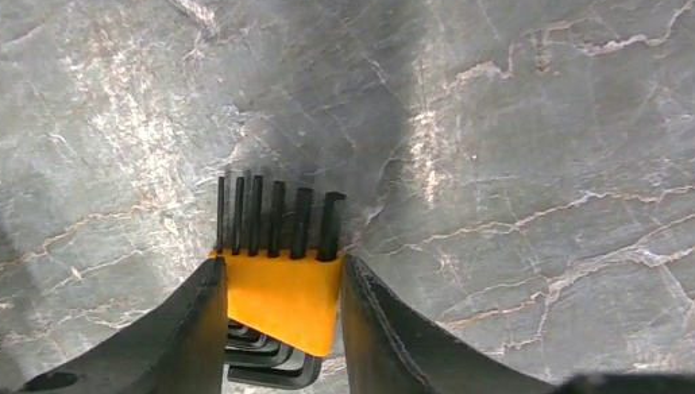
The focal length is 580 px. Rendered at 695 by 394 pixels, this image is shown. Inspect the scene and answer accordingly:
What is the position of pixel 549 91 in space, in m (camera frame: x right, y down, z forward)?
(0.047, -0.025, 0.142)

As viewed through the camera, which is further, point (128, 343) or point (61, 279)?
point (61, 279)

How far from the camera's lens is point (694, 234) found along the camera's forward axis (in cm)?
15.7

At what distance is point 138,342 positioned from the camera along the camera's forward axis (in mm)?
87

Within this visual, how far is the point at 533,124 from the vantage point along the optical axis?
0.14 metres

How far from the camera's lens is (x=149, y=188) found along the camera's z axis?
0.483 feet

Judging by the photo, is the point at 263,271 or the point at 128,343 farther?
the point at 263,271

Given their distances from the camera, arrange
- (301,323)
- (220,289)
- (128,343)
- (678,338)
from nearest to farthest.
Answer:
1. (128,343)
2. (220,289)
3. (301,323)
4. (678,338)

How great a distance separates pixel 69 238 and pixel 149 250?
0.02 metres

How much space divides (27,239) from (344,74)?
97 mm

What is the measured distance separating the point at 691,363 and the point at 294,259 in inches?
4.65

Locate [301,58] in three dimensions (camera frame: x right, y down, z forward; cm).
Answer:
(-1.1, -3.2, 13.6)

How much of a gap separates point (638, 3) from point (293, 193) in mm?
89

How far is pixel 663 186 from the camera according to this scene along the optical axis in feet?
0.50

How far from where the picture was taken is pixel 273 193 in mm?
148

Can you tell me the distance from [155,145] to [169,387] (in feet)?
0.27

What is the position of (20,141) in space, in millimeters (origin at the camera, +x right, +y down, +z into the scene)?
(-83, -14, 141)

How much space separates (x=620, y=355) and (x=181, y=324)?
0.13 metres

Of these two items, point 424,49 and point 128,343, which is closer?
point 128,343

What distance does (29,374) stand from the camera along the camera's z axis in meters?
0.17

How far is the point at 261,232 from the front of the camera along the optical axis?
152 millimetres

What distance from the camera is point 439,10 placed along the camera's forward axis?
0.13 m

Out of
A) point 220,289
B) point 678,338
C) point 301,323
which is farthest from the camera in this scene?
point 678,338
